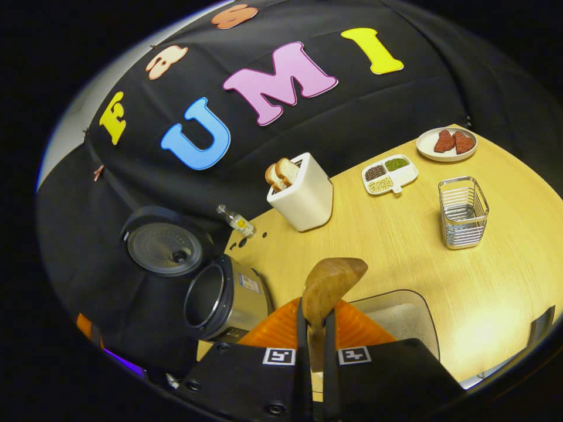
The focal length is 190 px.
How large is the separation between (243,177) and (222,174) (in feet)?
0.34

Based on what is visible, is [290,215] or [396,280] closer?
[396,280]

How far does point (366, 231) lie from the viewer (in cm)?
40.2

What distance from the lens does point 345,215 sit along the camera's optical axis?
1.616ft

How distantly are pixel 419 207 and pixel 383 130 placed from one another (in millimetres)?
491

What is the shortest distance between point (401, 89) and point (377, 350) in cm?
89.2

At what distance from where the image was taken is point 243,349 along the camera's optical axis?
6.3 cm

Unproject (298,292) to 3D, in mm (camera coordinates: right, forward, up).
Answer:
(34, 401, -215)

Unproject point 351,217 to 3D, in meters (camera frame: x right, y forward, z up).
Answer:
(0.183, 0.471, -0.018)

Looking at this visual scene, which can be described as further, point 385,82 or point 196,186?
point 196,186

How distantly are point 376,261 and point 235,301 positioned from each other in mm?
290

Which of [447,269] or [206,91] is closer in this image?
[447,269]

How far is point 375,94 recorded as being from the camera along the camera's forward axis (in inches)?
21.28

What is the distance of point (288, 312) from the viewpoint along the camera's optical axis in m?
0.11

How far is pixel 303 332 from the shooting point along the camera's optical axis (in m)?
0.08

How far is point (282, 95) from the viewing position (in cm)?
59.4

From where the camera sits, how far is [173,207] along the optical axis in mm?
938
